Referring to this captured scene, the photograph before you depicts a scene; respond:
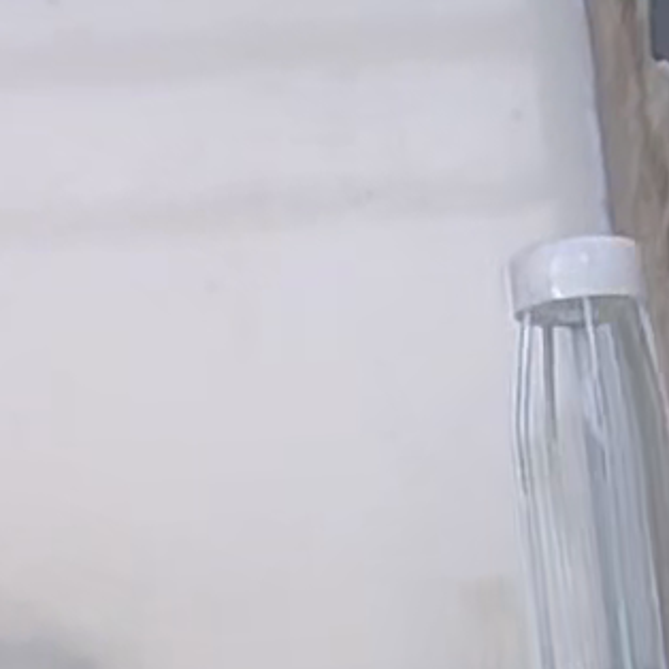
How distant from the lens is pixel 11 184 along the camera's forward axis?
4.811 feet

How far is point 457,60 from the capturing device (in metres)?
1.289

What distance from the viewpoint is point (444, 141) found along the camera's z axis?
4.469ft

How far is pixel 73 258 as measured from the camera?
1.505m

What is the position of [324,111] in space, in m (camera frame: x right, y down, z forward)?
(-0.008, -0.210, 1.364)

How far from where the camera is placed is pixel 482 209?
1.407m

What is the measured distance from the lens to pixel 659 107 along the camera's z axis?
540 mm

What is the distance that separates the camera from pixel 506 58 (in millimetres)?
1282

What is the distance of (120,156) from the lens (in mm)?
1424

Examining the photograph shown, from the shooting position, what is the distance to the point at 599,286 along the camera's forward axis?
369 mm
